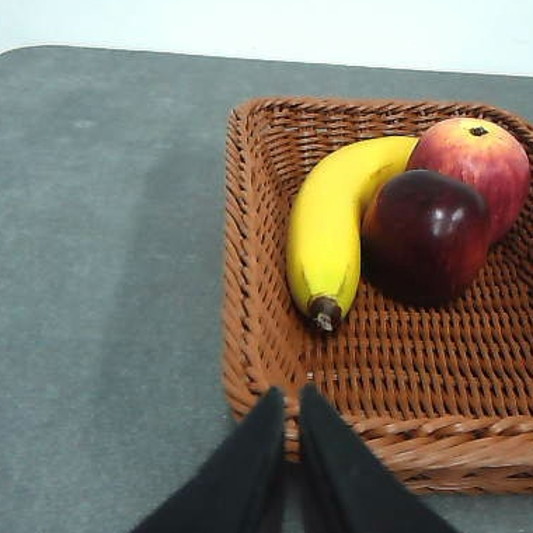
Measure the width of the dark maroon fruit @ (424, 234) from the image. Reply in plain English. -> About 6.0cm across.
I'd like to know the distance between the banana @ (330, 226) and the dark maroon fruit @ (424, 234). Reply in plain English. -> Roughly 4.5cm.
The wicker basket and the red-orange peach-like fruit @ (476, 163): which of them is farther from the lens? Reply in plain English. -> It would be the red-orange peach-like fruit.
